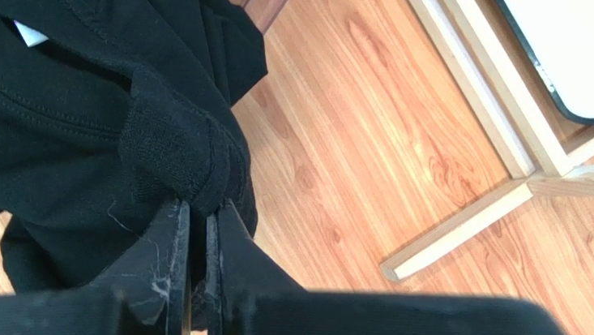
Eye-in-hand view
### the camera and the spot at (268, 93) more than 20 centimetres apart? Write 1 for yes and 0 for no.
1

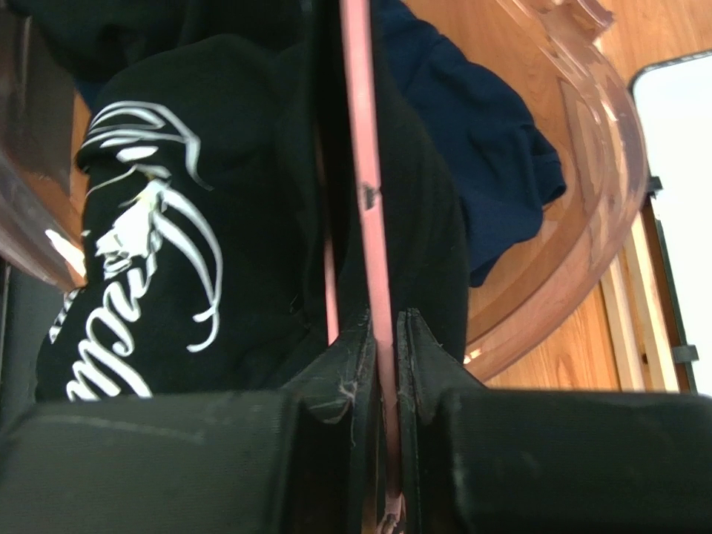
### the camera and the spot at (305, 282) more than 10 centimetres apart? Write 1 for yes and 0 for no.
1

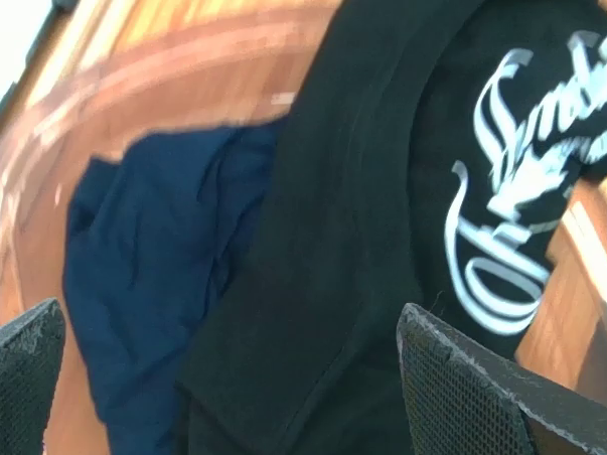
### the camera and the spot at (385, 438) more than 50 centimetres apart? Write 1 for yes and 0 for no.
0

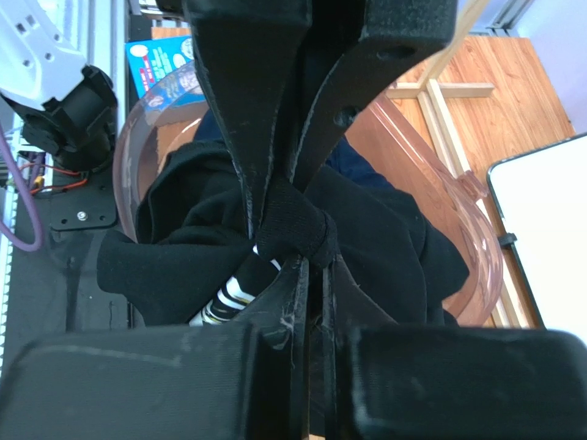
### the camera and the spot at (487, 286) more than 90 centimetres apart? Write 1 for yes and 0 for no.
0

